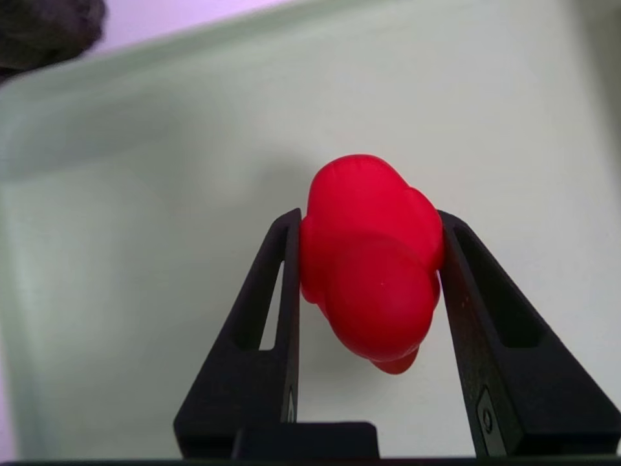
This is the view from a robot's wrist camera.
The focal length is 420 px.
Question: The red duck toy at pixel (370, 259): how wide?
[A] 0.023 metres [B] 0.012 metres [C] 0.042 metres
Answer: C

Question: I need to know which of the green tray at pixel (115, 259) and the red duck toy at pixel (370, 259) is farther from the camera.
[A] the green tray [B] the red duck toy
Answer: A

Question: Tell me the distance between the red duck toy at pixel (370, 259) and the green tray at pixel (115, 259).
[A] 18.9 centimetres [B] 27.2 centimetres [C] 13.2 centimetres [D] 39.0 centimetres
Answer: C

